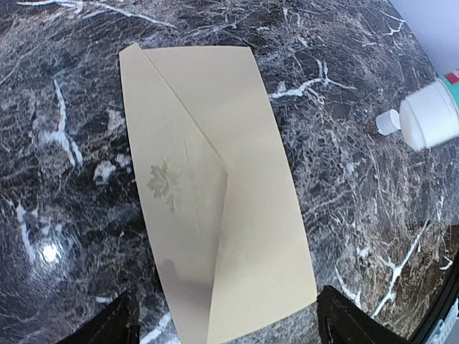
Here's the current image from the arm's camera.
1. For the fingertips to meet the envelope, what sideways, vertical and forward/back shift is required? A rough figure will do.
Left 0.00 meters, up 0.00 meters and forward 0.08 meters
